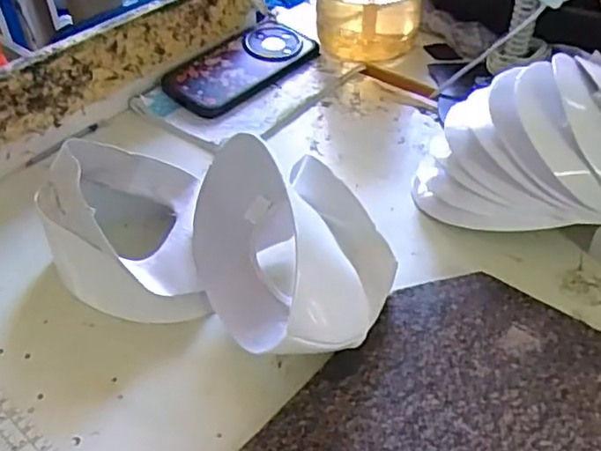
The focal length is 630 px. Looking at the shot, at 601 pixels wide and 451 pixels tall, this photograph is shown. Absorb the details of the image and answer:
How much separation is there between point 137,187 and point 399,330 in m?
0.23

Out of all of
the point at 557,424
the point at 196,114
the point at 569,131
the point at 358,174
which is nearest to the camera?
the point at 557,424

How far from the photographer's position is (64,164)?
17.66 inches

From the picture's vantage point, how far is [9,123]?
0.56m

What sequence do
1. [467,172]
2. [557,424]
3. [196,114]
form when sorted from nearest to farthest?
[557,424] < [467,172] < [196,114]

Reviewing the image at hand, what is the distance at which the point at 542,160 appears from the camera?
15.98 inches

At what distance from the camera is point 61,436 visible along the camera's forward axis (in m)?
0.38

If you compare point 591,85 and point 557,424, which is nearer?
point 557,424

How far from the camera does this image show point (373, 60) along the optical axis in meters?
0.69

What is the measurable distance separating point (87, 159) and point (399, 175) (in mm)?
256

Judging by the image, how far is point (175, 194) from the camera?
1.591 feet

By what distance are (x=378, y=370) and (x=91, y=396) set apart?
7.17 inches

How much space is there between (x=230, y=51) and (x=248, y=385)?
1.339ft

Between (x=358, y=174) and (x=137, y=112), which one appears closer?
(x=358, y=174)

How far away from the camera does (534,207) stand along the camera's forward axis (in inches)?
17.22

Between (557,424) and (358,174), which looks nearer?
(557,424)

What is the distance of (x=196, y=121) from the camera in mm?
607

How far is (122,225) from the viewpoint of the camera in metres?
0.51

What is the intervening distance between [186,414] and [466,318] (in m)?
0.19

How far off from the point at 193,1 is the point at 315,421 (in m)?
0.48

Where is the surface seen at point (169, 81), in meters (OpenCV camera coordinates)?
(-0.135, -0.149, 0.648)

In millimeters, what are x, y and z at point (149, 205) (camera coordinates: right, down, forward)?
(-126, -16, 520)

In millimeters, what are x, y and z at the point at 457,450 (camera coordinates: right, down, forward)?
(85, 122, 338)
